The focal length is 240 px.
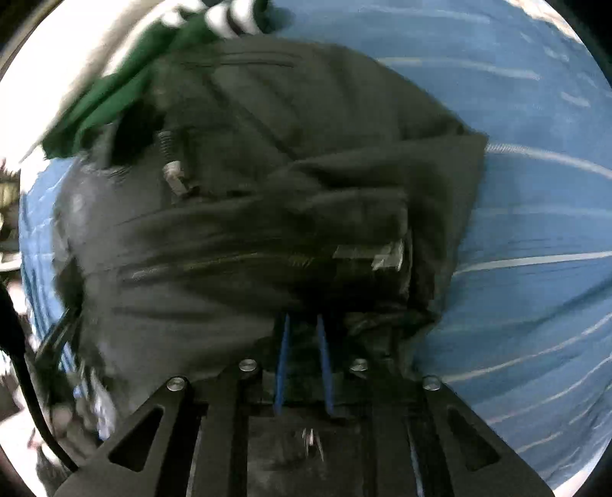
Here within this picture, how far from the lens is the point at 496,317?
0.10m

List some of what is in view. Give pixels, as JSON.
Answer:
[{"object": "jacket", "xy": [268, 191]}]

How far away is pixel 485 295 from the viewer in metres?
0.10

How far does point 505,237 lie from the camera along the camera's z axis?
0.316 feet
